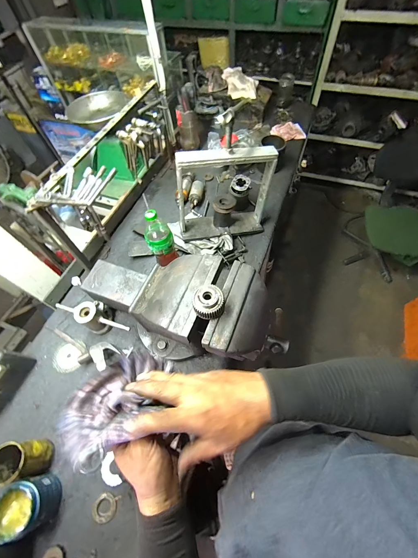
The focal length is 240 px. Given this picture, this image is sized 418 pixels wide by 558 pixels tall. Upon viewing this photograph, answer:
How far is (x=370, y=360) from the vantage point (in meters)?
0.32

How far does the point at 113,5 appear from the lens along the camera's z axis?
5.972ft

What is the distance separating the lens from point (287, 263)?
1.68 meters

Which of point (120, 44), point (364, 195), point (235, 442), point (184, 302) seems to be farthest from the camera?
point (364, 195)

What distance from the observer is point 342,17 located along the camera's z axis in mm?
1322

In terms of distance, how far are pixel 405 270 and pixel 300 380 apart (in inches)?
74.67

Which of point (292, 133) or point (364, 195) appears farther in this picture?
point (364, 195)

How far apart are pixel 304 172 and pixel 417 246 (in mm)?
1004

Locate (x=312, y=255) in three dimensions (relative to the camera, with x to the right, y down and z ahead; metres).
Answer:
(0.763, -0.173, 1.778)

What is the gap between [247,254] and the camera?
88.3 cm

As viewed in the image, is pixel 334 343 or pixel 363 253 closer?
pixel 334 343

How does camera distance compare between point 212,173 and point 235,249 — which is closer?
point 235,249

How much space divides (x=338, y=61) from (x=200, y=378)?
2.20 meters

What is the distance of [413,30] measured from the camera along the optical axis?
138.2 cm

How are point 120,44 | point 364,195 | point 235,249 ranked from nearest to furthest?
point 235,249
point 120,44
point 364,195

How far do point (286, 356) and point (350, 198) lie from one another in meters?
1.57

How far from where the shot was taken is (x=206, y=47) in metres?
1.86

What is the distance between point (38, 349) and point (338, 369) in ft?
2.68

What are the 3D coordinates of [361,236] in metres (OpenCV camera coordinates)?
(1.175, -0.323, 1.851)

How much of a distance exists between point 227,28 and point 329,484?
241.1 centimetres

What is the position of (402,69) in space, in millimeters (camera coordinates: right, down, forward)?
(1174, -1268, 1465)

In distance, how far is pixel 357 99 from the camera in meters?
1.69

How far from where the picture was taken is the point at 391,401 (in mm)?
291
